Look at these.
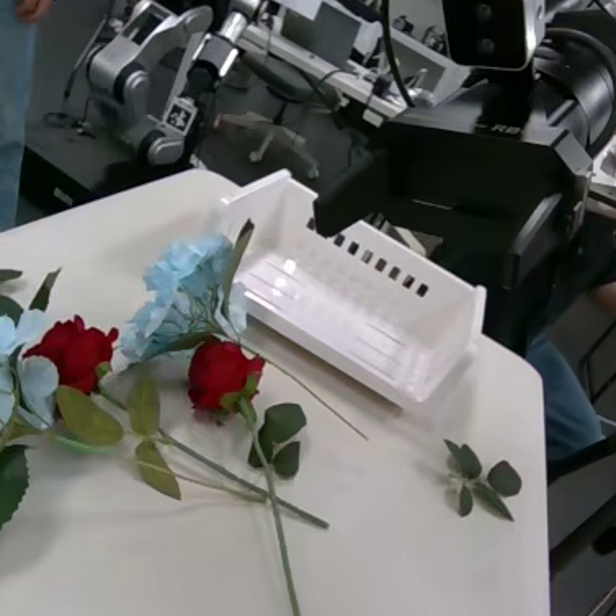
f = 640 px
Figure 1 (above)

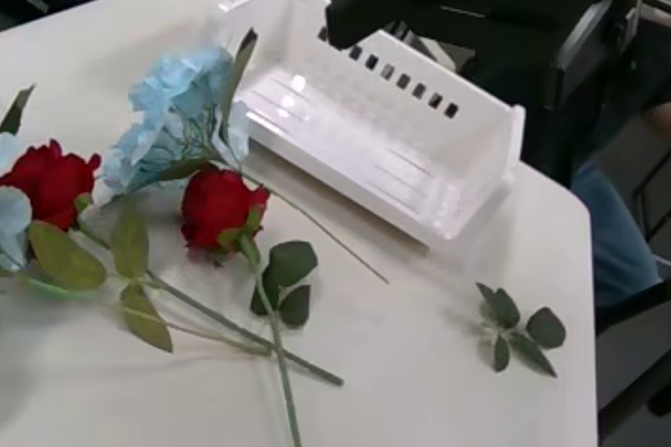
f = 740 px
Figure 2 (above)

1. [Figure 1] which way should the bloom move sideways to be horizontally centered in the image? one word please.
right
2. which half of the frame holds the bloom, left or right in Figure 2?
left
